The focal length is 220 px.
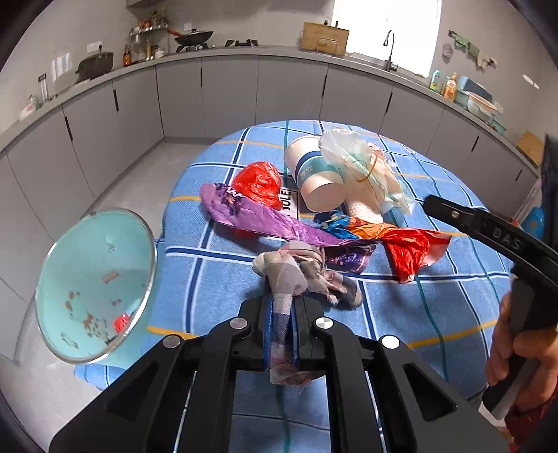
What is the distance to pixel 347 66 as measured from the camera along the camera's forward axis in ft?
3.156

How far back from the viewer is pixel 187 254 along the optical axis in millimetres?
191

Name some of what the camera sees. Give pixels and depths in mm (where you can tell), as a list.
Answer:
- teal bin (94,286)
- plaid rag (296,275): 104 mm

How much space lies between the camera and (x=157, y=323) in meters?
0.164

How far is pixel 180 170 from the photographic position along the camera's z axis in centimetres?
134.5

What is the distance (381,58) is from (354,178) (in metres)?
1.881

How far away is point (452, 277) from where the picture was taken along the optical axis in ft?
0.675

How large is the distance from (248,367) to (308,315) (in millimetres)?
33

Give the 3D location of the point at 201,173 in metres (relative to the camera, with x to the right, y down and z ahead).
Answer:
(-0.110, -0.080, 0.284)

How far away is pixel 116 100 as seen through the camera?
860 mm

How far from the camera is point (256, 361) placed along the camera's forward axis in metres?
0.063

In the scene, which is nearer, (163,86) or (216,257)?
(216,257)

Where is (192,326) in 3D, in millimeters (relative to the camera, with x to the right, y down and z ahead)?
(-71, 80, 154)

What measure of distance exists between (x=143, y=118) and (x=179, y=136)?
1.210ft

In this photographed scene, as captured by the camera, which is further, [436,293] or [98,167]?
[98,167]

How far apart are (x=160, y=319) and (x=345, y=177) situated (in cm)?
24.4

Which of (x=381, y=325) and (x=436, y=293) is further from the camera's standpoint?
(x=436, y=293)

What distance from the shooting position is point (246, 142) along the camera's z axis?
0.355m
